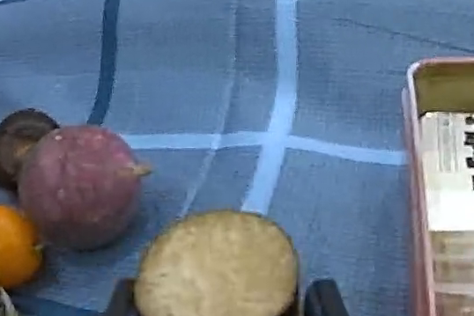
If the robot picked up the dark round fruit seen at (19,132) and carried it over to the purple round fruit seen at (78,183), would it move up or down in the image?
Down.

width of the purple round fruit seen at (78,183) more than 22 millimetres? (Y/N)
Y.

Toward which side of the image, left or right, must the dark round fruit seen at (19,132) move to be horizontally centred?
Right.

